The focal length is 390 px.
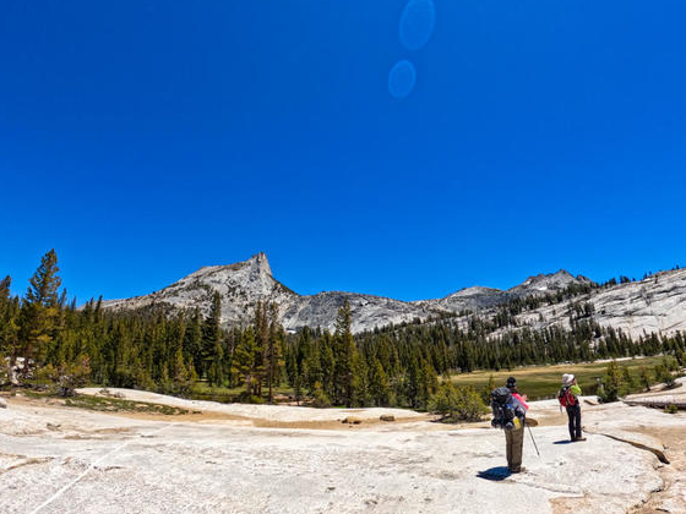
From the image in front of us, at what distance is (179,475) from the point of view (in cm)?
905

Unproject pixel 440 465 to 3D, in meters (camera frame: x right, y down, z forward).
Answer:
(2.65, 5.65, 10.58)

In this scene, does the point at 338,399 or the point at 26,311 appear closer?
the point at 26,311

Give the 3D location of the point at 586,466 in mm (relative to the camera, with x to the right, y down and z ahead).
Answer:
(6209, 5375, 9877)

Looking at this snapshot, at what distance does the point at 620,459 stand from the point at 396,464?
6.08 metres

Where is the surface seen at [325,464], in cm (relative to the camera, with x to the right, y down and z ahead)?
(-46, 574, 1093)

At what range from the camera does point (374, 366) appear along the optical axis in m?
67.9

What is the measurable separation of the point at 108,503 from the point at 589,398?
44997 mm

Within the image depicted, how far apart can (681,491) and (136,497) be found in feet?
35.0

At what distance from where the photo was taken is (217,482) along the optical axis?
8709 millimetres

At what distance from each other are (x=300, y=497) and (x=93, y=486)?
4092mm

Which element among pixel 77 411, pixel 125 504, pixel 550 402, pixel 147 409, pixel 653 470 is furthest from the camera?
pixel 550 402

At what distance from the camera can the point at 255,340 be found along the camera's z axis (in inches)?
2624

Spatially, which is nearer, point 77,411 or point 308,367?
point 77,411

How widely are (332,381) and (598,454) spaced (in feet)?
201

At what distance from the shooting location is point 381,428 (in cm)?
2403

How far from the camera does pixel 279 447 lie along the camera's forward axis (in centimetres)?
1354

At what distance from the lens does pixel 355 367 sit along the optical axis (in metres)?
63.9

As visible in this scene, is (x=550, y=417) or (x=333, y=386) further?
(x=333, y=386)

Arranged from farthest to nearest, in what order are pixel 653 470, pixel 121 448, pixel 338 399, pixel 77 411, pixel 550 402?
1. pixel 338 399
2. pixel 550 402
3. pixel 77 411
4. pixel 121 448
5. pixel 653 470

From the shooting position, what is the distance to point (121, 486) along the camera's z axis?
8100mm

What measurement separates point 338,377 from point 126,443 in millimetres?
56216

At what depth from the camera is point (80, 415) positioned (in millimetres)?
21982
